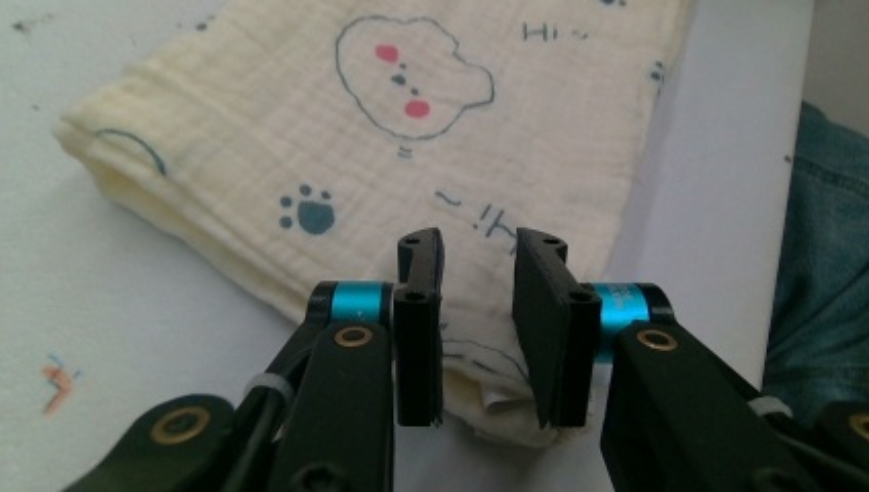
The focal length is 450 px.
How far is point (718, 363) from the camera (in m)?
0.068
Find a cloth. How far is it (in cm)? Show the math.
Location: (330, 126)
Edge pixels: (128, 71), (618, 227)
Size in the image = sqrt((618 - 128)**2 + (227 - 71)**2) = 514 px
Real size ~ 14.5 cm
Distance from the camera = focal length * real size / size in the image = 450 * 14.5 / 514 = 12.7 cm
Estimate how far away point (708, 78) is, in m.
0.176
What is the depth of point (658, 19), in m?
0.183
